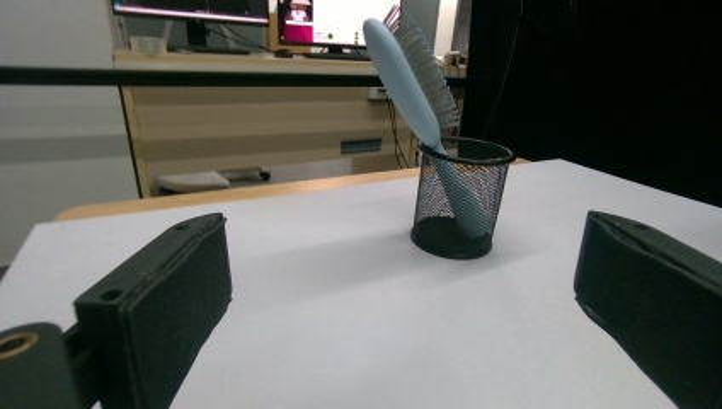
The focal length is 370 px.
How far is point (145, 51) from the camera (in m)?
1.19
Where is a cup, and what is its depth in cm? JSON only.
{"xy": [462, 176], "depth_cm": 31.6}
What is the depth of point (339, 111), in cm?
158.2
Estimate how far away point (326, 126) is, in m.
1.59
